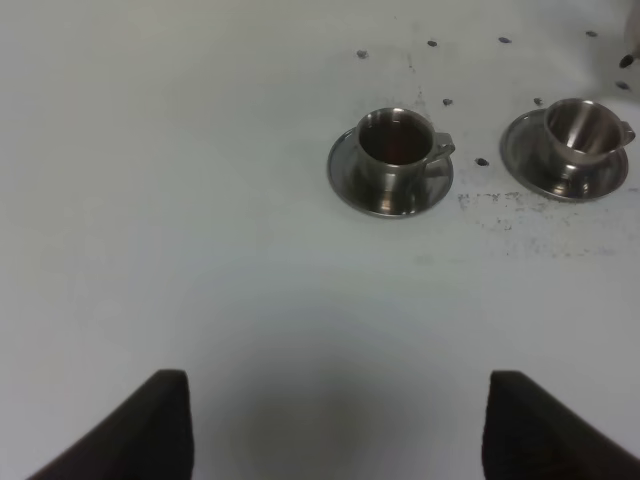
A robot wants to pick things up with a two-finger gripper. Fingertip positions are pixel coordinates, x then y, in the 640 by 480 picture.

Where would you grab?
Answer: [[325, 163], [447, 195]]

